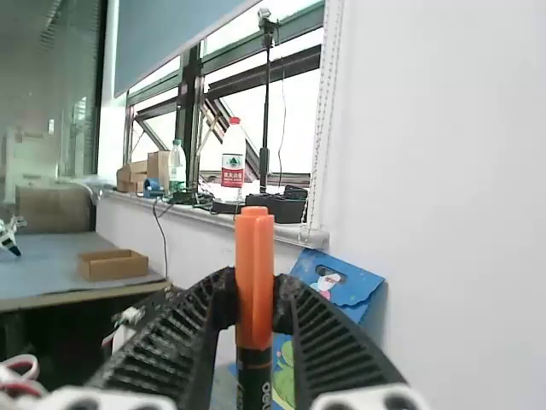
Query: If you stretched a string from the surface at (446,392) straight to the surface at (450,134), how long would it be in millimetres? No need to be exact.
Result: 355
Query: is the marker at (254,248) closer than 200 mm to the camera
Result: Yes.
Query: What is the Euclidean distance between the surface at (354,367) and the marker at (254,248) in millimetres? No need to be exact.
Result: 52
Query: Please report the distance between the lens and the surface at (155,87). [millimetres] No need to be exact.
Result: 2335
